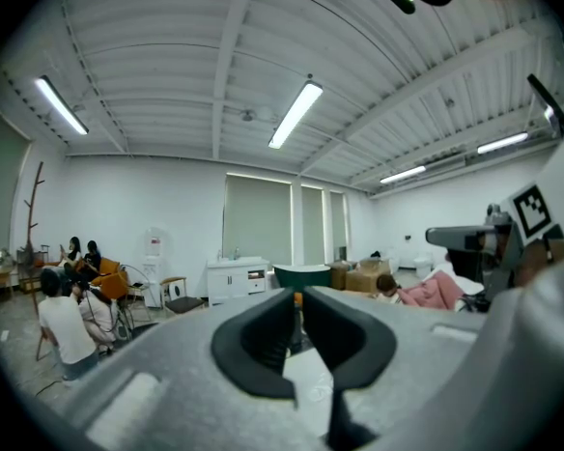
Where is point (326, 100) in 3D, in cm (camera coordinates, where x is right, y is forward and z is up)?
(55.5, 145.0, 159.6)

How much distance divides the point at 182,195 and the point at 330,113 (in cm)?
285.9

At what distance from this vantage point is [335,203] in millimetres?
4016

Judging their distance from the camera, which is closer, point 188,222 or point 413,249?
point 188,222

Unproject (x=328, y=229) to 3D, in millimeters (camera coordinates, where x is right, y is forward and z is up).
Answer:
(1223, 3710, -109)

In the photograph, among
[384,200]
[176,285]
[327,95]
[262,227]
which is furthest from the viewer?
[384,200]

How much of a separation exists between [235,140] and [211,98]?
1.070 m

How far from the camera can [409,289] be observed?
654 millimetres

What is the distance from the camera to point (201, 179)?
261.3cm

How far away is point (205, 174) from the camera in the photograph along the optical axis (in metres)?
2.646

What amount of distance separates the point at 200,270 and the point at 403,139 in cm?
446.4

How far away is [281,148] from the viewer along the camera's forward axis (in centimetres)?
259.0

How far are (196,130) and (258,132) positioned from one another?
40.59 inches

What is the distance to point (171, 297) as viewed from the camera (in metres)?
1.966

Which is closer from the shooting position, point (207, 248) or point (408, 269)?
point (207, 248)

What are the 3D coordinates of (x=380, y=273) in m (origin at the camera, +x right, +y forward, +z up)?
(1.766, 2.295, -0.911)

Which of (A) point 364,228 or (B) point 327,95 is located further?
(A) point 364,228

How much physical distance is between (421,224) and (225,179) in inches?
205.97

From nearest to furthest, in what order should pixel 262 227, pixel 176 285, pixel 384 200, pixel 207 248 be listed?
pixel 176 285 < pixel 207 248 < pixel 262 227 < pixel 384 200

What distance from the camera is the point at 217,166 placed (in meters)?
2.766

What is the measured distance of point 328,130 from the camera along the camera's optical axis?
2051mm

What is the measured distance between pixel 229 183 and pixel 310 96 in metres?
2.262

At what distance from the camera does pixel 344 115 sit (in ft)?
5.470
